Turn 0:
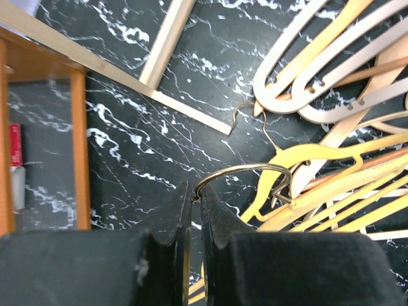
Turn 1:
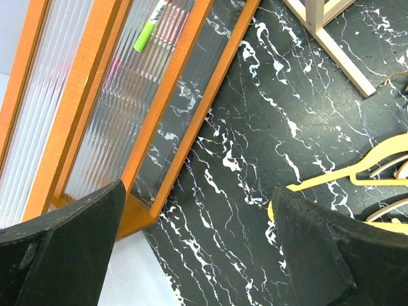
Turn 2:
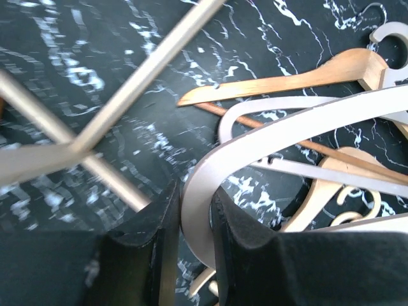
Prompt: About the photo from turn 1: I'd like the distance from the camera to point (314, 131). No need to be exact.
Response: 41 cm

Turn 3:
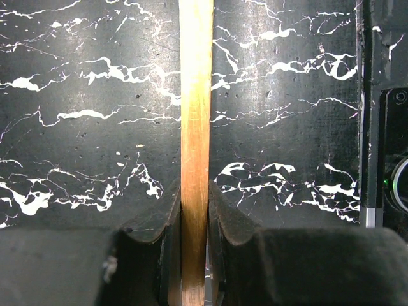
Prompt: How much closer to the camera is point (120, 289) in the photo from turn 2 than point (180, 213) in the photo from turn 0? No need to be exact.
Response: 5 cm

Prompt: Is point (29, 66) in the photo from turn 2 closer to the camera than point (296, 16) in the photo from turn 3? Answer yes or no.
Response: no

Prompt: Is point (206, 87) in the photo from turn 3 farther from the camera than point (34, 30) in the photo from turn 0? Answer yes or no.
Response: no

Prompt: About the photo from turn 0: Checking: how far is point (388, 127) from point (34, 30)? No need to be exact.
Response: 40 cm

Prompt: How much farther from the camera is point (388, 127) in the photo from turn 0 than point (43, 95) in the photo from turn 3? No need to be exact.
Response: 7 cm

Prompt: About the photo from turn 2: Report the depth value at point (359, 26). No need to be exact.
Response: 34 cm

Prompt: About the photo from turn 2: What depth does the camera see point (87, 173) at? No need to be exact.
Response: 32 cm

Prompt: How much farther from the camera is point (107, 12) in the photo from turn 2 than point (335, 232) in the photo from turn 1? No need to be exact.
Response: 23 cm

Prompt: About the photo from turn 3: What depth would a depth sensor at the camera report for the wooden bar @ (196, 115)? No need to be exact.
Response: 10 cm

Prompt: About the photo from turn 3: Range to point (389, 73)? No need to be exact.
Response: 26 cm

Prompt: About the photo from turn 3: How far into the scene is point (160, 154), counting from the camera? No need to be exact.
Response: 26 cm

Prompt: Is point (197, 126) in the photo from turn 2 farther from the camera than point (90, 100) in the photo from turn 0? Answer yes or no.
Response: no

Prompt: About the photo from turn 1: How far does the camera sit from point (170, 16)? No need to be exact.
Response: 33 cm

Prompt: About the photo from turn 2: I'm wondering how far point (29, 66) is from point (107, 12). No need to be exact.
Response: 12 cm

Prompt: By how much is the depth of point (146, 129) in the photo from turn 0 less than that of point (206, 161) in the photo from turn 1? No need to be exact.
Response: 10 cm

